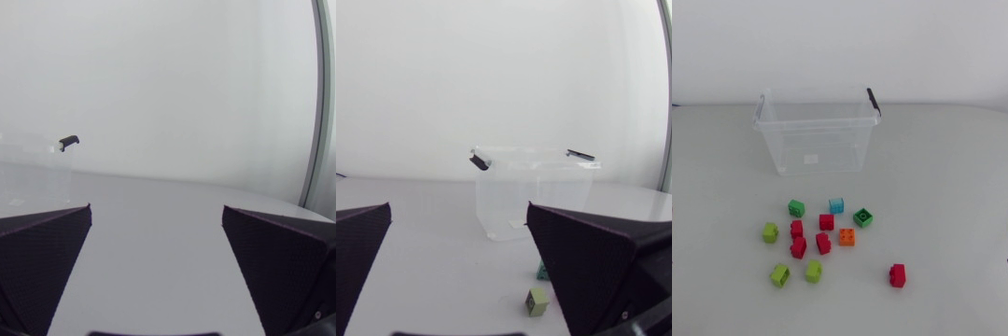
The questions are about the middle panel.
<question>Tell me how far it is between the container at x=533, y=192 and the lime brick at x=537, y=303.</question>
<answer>About 22.3 cm.</answer>
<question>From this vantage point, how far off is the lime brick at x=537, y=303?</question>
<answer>About 24.6 cm.</answer>
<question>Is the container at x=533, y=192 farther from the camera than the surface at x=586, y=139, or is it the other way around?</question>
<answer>The surface at x=586, y=139.</answer>
